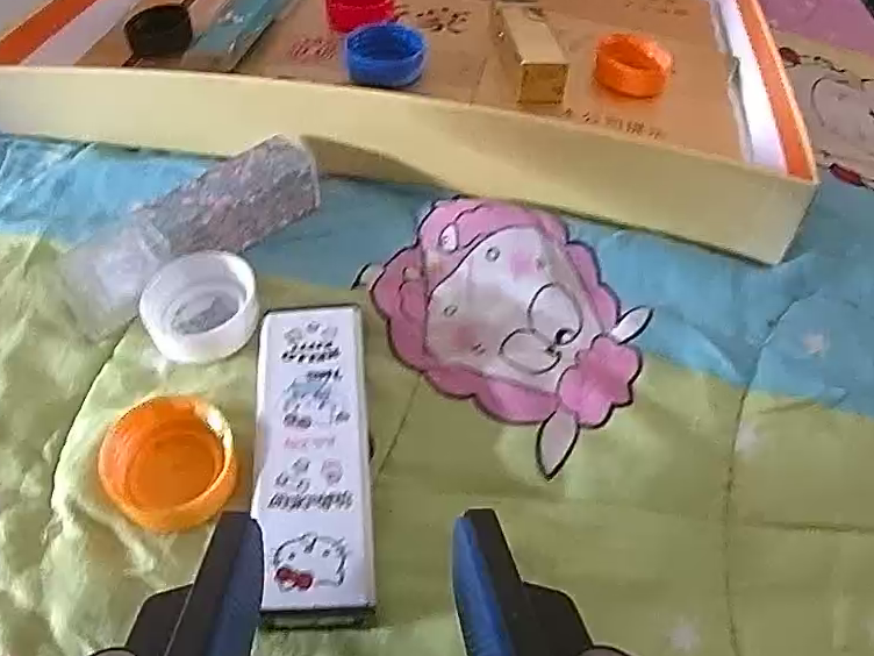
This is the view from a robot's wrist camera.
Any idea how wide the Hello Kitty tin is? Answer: 24mm
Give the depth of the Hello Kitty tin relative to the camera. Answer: 159mm
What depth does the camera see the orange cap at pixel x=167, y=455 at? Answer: 157mm
